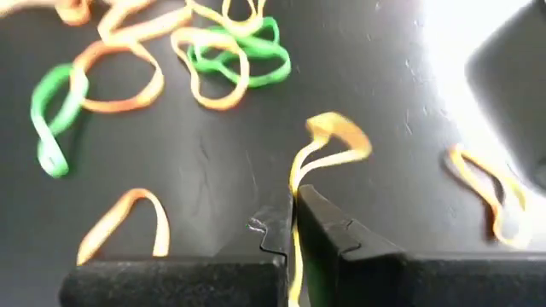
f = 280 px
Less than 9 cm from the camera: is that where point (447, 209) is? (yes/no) no
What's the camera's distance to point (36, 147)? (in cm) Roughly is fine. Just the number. 18
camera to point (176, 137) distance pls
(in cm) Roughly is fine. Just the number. 19
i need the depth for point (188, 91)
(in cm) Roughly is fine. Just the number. 20
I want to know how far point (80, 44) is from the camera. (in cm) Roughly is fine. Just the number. 20
